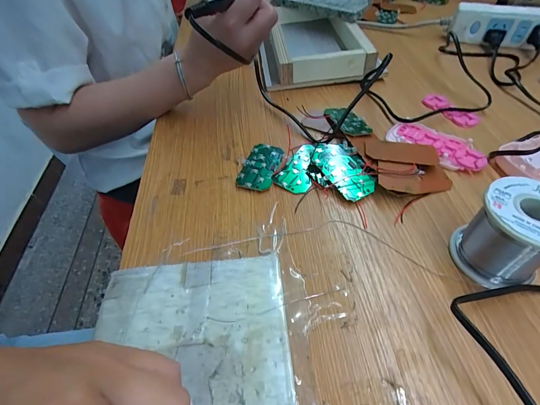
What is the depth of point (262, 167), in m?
0.332
